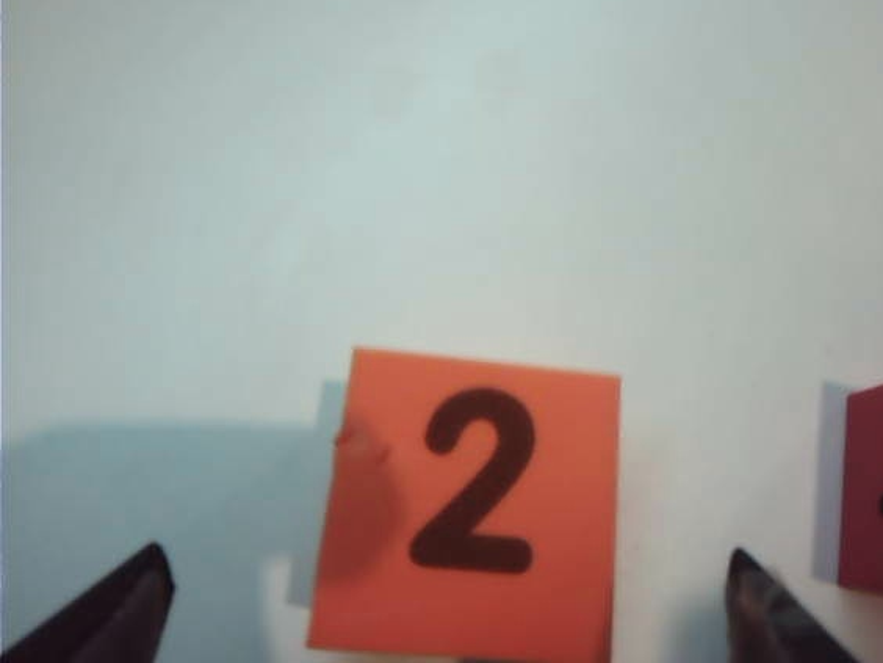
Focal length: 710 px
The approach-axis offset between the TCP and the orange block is 0.02 m.
